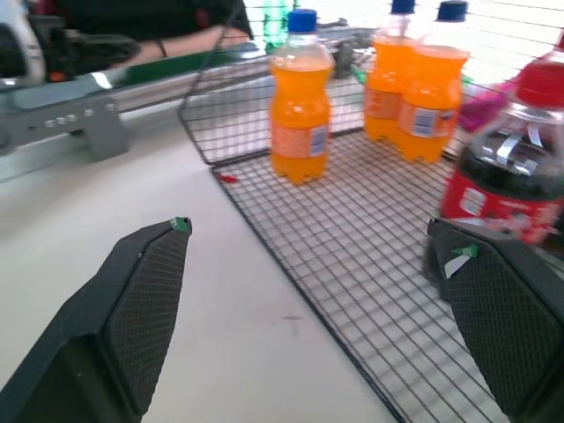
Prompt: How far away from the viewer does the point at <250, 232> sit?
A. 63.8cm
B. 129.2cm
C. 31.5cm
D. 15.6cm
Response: C

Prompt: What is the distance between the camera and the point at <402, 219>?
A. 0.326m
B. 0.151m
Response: A

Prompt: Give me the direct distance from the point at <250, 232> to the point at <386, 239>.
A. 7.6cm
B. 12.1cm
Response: B

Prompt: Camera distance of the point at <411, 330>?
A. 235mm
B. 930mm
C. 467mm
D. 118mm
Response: A

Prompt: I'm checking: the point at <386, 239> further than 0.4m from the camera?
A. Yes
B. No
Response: B

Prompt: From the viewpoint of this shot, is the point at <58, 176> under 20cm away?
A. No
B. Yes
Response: A

